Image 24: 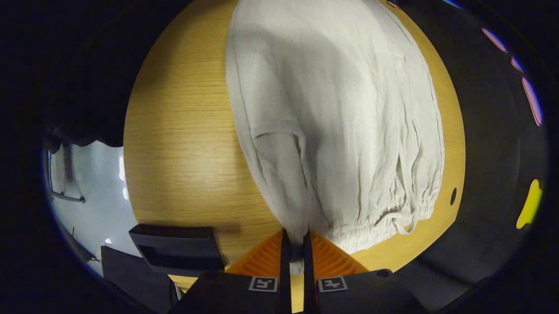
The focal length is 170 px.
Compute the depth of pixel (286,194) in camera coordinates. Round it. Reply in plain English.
In this image, the depth of pixel (286,194) is roughly 5 inches.
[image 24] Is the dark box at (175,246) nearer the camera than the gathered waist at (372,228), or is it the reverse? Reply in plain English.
Of the dark box at (175,246) and the gathered waist at (372,228), the camera is closer to the dark box.
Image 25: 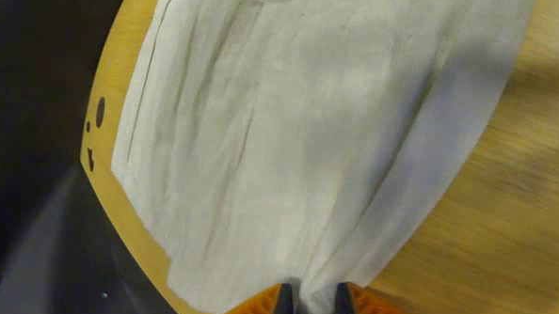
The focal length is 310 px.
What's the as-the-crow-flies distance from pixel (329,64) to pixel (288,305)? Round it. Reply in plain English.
The distance separating pixel (329,64) and pixel (288,305) is roughly 5 inches.
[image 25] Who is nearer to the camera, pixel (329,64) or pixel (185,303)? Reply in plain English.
Between pixel (329,64) and pixel (185,303), the one closer to the camera is pixel (329,64).
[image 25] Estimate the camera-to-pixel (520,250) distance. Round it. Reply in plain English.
From the lens, pixel (520,250) is about 3 inches away.
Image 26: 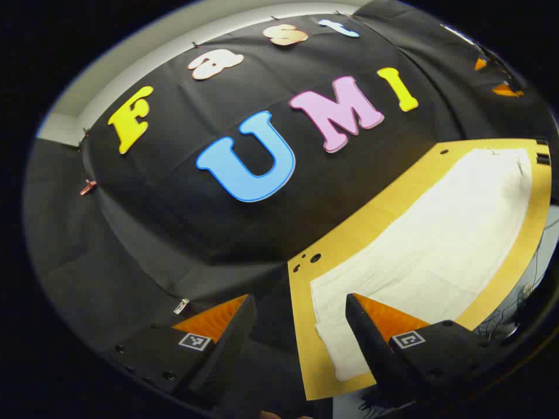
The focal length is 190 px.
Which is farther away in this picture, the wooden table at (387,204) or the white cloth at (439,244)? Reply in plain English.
Of the wooden table at (387,204) and the white cloth at (439,244), the camera is farther from the wooden table.
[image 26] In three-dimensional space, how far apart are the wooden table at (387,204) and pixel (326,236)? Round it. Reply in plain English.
Measured in 3D, the distance from the wooden table at (387,204) to pixel (326,236) is 14 inches.
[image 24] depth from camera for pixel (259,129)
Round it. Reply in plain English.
Pixel (259,129) appears at a camera distance of 5 inches.
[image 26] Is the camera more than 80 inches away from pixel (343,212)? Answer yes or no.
No
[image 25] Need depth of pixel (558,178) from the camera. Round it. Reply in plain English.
Pixel (558,178) lies at roughly 3 inches from the camera.
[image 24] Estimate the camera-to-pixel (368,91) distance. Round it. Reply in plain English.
The camera is separated from pixel (368,91) by 6 inches.
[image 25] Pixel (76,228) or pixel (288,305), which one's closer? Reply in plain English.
Weighing pixel (288,305) against pixel (76,228) for camera distance, the nearer is pixel (288,305).
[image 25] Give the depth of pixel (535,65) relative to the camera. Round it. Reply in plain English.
Looking through the camera, pixel (535,65) is about 3 inches away.
